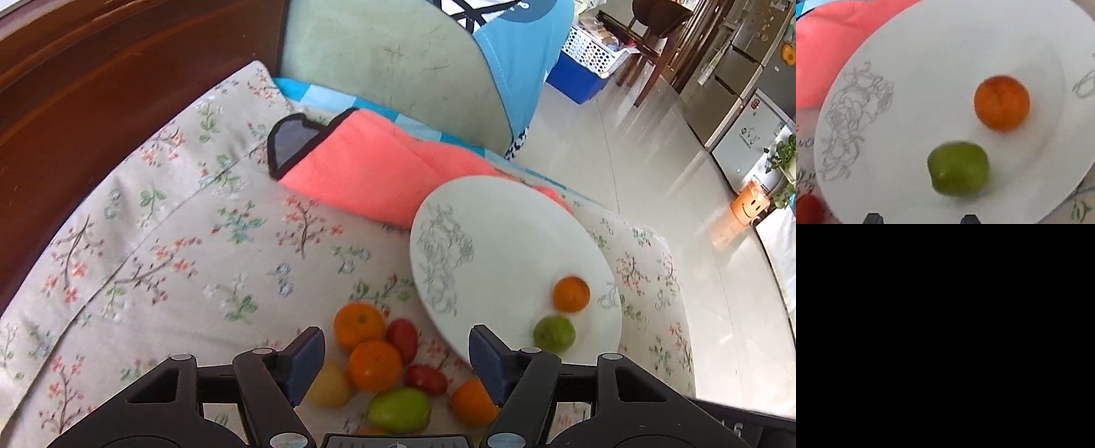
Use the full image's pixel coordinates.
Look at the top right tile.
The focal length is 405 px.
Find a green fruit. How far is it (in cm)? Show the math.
Position in the image: (959, 169)
Endpoints: (928, 169), (990, 169)
Size in pixels = 990 - 928 = 62 px
Actual size: about 3.2 cm
Distance = focal length * actual size / size in pixels = 405 * 3.2 / 62 = 20.9 cm
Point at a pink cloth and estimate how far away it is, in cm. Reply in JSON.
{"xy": [815, 36], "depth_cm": 36.1}
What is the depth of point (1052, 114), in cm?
22.0
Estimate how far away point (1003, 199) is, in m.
0.20
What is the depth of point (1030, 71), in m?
0.24
